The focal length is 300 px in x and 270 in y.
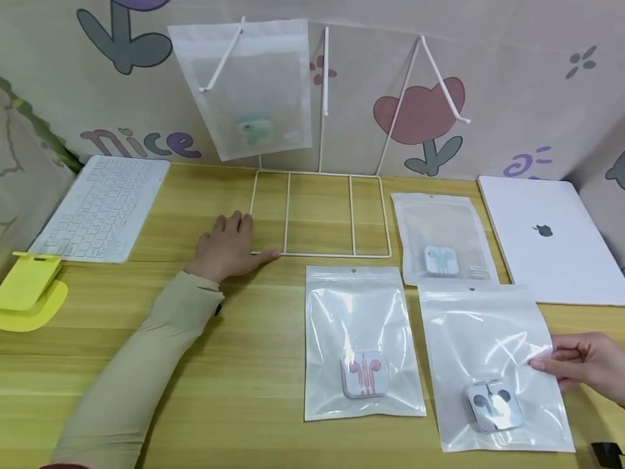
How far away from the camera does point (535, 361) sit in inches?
14.88

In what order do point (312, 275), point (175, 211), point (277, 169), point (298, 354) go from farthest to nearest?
point (277, 169), point (175, 211), point (312, 275), point (298, 354)

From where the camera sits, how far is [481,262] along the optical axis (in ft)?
1.69

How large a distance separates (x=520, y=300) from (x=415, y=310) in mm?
149

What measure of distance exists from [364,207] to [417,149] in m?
0.16

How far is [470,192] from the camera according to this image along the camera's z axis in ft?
2.02

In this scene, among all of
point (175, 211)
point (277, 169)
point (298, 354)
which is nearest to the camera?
point (298, 354)

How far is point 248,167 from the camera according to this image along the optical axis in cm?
61.7

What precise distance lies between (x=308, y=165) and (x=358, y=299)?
311mm

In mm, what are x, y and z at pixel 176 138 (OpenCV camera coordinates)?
(-245, -193, 562)

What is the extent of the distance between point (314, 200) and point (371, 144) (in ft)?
0.52

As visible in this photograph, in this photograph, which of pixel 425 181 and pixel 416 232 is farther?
pixel 425 181

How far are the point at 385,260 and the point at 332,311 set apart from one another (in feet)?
0.47

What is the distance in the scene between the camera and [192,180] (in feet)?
1.94

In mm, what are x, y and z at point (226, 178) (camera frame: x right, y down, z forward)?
(-168, -122, 601)

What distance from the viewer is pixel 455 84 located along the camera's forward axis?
1.477 feet

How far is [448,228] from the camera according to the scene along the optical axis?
55.3cm

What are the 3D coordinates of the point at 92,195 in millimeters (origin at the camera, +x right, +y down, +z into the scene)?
(-389, -77, 560)

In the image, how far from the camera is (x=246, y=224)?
0.51 metres

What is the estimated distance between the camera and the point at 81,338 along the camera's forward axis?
0.43 metres

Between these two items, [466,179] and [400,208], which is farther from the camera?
[466,179]

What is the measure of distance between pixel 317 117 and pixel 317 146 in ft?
0.21

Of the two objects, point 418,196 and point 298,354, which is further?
point 418,196
